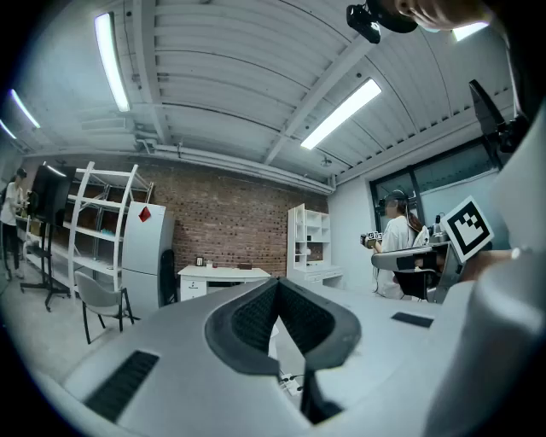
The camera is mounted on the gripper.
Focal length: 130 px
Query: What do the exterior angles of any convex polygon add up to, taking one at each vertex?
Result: They add up to 360 degrees.
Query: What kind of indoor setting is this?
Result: A workshop or lab-like room
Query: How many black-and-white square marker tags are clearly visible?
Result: One
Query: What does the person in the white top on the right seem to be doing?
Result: Standing and working at a workstation
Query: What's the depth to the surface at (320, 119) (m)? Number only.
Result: 1.49
